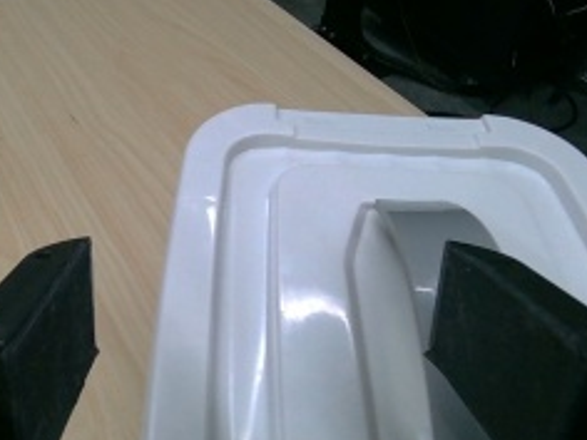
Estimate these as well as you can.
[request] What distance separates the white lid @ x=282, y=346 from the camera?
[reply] Looks like 17.4 centimeters.
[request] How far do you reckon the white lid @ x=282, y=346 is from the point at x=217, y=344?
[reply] Straight line: 2.2 centimeters.
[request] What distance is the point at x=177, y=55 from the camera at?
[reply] Roughly 49.0 centimeters.
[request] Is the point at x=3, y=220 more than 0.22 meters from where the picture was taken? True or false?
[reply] True.
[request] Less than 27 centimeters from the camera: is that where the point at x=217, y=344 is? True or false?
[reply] True.
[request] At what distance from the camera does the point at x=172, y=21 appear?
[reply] The depth is 53.1 centimeters.
